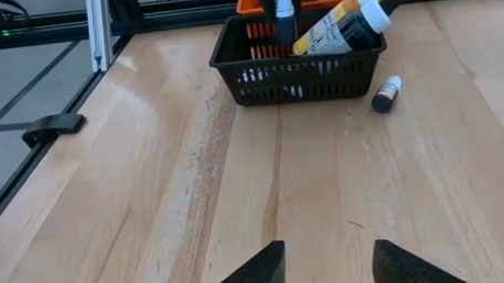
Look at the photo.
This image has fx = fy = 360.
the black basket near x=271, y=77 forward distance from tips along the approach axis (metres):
0.245
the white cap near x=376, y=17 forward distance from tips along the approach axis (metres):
0.228
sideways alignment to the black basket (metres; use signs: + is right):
-0.031
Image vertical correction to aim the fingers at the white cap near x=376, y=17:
up
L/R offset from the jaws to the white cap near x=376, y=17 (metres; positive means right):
0.057
